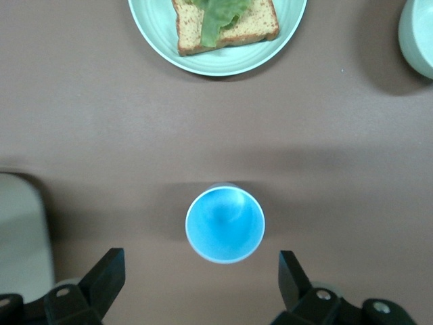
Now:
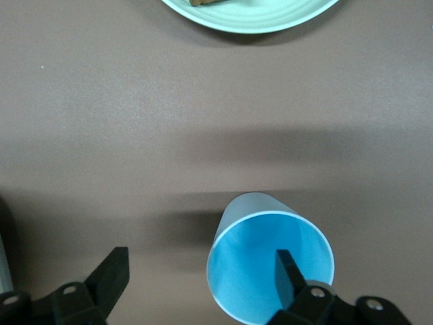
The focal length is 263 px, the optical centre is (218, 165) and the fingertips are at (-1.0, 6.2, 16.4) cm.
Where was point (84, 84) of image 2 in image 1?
[107, 106]
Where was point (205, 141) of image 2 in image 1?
[189, 146]
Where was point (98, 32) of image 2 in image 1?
[117, 72]
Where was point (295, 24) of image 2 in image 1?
[248, 69]
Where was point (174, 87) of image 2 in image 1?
[168, 109]
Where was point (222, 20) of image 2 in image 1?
[200, 66]
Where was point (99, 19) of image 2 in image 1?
[118, 63]
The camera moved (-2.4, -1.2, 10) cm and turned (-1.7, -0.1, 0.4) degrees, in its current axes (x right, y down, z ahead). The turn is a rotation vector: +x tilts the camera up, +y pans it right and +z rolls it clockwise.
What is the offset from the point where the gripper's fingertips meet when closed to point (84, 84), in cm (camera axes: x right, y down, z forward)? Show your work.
Same point in image 1: (107, 106)
Lens distortion: small
With the camera's turn undone = (107, 106) rotated by (1.7, 0.1, -0.4) degrees = (106, 99)
Disparity in x = 106 - 84 = 22 px
Pixels from centre = 106 - 218 = -112 px
Depth = (focal length × move right - pixels from centre × move ahead) / disparity = (263 × (-2.4) - (-112) × 10) / 22 = (-631.2 - (-1120)) / 22 = 488.8 / 22 = 22.2 cm
Right of the camera = (x - centre x) × depth / focal length = (84 - 218) × 22.2 / 263 = -11.3 cm
Down from the camera = (y - centre y) × depth / focal length = (84 - 165) × 22.2 / 263 = -6.8 cm
Offset = (right, down, depth) - fingertips = (-11.3, -6.8, 22.2) - (-1.0, 6.2, 16.4) = (-10.3, -13.0, 5.8) cm
Between the fingers? no
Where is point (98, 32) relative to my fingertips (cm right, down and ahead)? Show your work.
Same point in image 1: (117, 72)
Lens distortion: small
With the camera's turn undone = (117, 72) rotated by (1.7, 0.1, -0.4) degrees = (116, 64)
Disparity in y = 64 - 32 = 32 px
Pixels from centre = 64 - 165 = -101 px
Depth = (focal length × move down - pixels from centre × move ahead) / disparity = (263 × (-1.2) - (-101) × 10) / 32 = (-315.6 - (-1010)) / 32 = 694.4 / 32 = 21.7 cm
Right of the camera ≈ -10.0 cm
Down from the camera ≈ -11.1 cm
Offset = (right, down, depth) - fingertips = (-10.0, -11.1, 21.7) - (-1.0, 6.2, 16.4) = (-9.0, -17.3, 5.3) cm
Between the fingers? no
